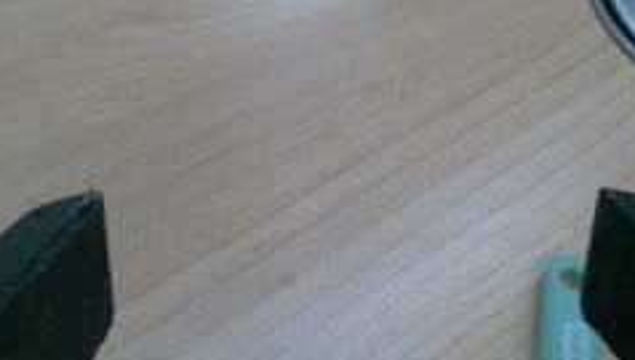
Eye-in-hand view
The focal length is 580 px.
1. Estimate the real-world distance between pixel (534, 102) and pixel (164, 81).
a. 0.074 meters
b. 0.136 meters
b
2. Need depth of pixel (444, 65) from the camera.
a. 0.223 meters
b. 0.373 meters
a
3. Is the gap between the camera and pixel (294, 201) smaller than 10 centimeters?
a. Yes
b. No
b
